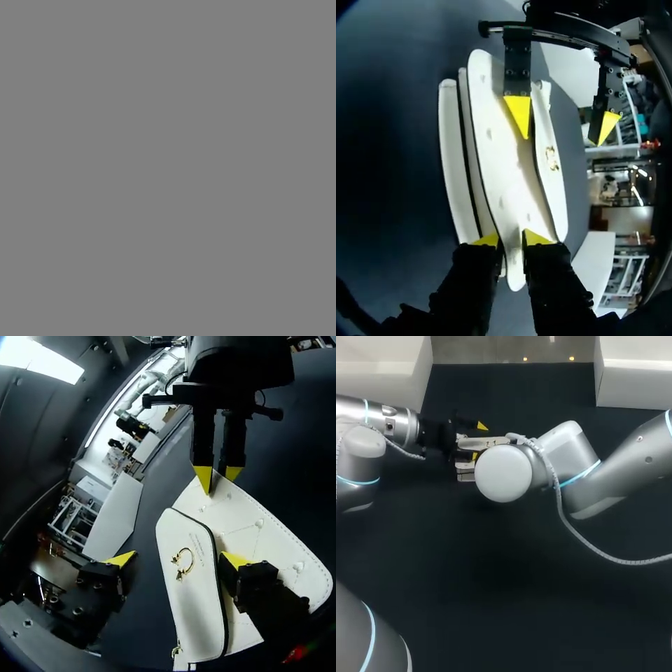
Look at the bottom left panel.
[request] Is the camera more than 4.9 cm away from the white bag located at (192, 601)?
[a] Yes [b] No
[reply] a
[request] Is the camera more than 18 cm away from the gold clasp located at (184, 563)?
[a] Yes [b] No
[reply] b
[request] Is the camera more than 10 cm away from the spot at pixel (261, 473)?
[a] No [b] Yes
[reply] b
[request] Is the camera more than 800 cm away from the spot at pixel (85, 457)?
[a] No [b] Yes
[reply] a
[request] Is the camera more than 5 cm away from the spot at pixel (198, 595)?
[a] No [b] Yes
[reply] b
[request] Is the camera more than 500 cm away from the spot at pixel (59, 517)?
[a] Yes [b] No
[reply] b
